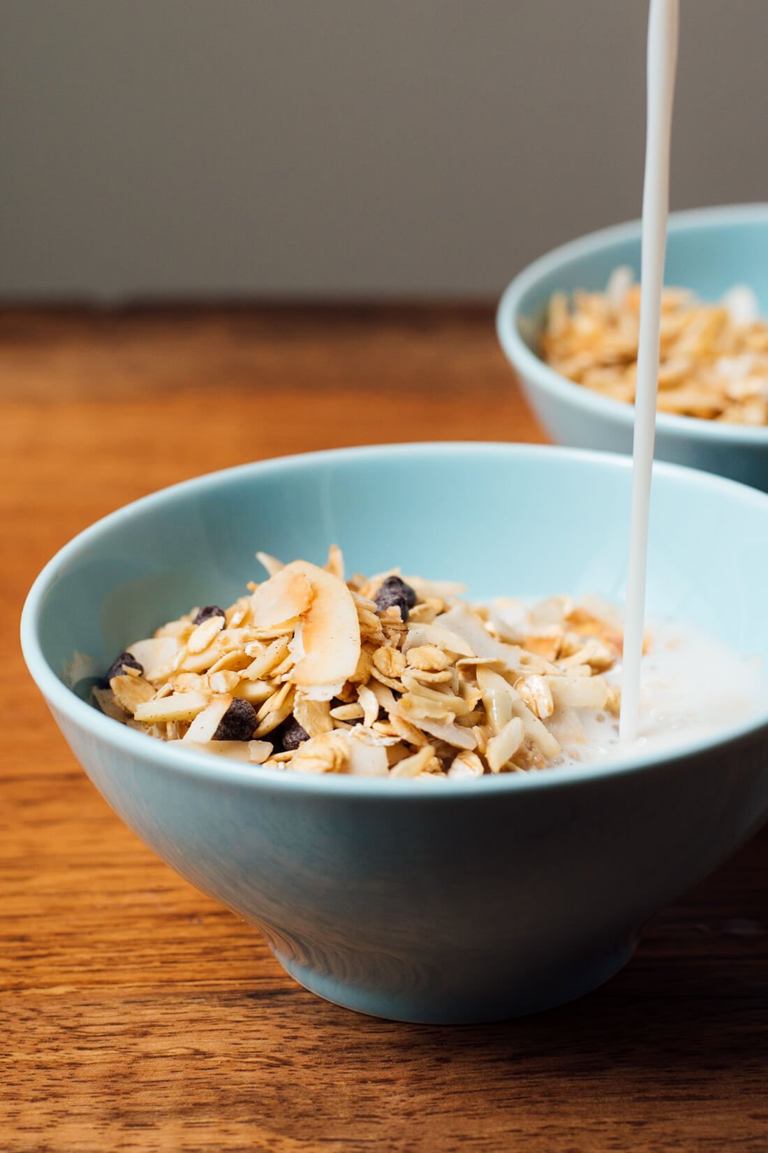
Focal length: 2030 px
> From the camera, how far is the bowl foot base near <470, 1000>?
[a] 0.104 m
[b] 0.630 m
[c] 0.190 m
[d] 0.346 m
d
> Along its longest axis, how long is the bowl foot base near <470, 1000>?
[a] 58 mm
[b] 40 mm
a
